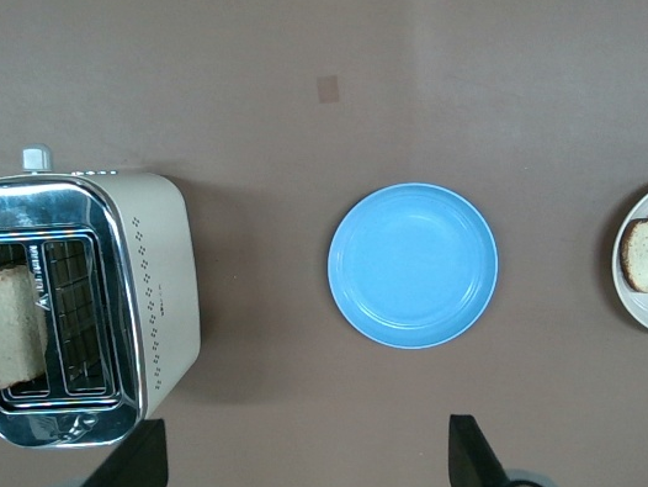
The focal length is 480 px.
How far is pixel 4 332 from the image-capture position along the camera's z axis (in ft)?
1.345

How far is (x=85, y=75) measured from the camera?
565mm

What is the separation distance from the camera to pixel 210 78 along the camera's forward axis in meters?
0.557

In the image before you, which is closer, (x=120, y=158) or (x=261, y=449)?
(x=120, y=158)

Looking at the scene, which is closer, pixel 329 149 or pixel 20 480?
pixel 329 149

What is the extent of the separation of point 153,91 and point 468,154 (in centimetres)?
37.6

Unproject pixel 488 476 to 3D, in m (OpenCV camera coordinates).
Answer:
(0.040, 0.056, 0.112)

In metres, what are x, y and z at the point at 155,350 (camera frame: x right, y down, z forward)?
(-0.159, 0.102, 0.456)

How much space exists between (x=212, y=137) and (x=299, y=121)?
105 mm

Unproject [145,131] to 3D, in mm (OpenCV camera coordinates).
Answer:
(-210, -132, 571)

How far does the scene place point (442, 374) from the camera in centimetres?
59.6

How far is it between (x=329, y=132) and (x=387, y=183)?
0.090 meters

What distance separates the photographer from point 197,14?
0.546 meters

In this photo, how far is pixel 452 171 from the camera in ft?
1.827

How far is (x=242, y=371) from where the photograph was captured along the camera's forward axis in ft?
2.008

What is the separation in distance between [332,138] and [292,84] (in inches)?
3.00

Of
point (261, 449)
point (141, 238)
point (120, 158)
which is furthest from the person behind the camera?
point (261, 449)

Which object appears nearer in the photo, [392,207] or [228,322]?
[392,207]

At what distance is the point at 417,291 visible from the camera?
22.64 inches

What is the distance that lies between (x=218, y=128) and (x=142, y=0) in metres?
0.165

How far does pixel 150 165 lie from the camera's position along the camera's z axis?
1.894 feet

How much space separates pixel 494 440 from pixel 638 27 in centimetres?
52.2

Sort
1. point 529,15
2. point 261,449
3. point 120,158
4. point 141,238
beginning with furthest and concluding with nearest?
point 261,449 → point 120,158 → point 529,15 → point 141,238
